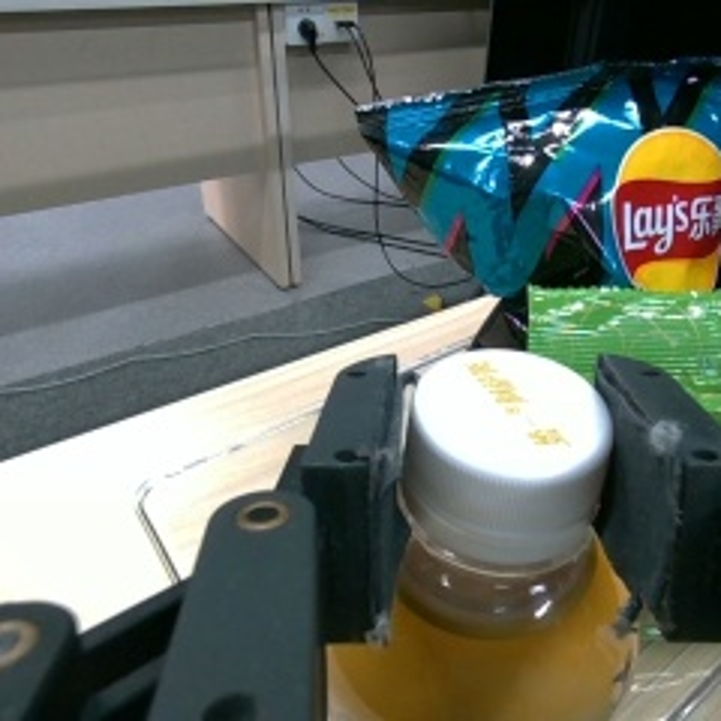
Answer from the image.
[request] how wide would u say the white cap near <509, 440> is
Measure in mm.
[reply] Maybe 26 mm.
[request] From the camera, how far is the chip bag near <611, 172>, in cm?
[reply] Approximately 19.3 cm.
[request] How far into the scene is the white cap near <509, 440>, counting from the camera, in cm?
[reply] Its depth is about 8.3 cm.
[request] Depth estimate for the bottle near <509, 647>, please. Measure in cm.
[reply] Roughly 8.5 cm.
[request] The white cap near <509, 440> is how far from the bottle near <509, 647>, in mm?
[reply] Approximately 27 mm.
